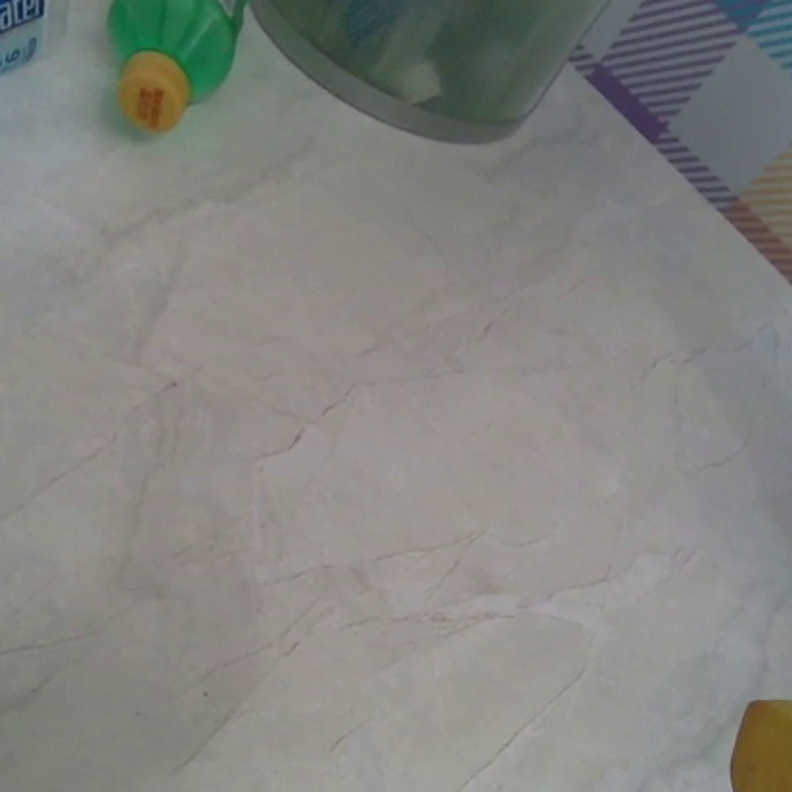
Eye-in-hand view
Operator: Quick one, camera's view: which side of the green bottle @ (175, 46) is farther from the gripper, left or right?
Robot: left
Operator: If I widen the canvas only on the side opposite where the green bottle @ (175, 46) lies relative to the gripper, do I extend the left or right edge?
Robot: right
